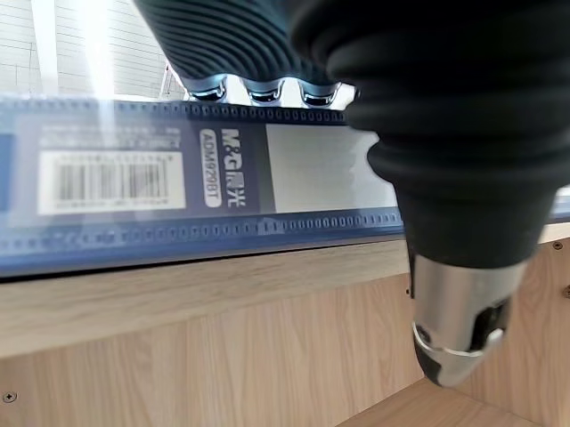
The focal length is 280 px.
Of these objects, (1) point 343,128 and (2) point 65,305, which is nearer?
(2) point 65,305

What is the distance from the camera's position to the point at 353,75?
6.2 cm

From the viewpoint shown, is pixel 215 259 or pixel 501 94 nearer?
pixel 501 94

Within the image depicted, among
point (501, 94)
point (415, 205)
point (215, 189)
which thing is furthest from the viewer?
point (215, 189)

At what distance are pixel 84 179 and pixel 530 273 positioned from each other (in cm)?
61.1

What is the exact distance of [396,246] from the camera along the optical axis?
0.360 ft

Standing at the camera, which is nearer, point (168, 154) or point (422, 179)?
point (422, 179)

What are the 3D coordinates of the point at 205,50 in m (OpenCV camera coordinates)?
(-0.026, -0.053, 0.083)

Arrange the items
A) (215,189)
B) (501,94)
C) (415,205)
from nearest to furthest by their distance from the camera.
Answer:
(501,94) < (415,205) < (215,189)

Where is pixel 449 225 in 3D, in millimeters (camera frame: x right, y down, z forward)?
(38, -1, 68)

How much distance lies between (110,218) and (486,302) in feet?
0.365

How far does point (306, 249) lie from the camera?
0.335ft

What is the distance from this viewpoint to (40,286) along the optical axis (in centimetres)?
8.0

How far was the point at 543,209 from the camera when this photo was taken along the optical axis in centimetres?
6.3

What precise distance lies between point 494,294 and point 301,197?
0.216 feet

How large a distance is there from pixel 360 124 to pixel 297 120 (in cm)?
4.4

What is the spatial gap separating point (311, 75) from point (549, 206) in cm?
7.7

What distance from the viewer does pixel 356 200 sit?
108mm

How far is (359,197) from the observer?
10.8cm

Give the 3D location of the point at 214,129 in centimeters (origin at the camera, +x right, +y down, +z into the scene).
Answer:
(-2.7, -3.4, 9.6)

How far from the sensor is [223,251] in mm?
93

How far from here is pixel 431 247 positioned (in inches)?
3.02
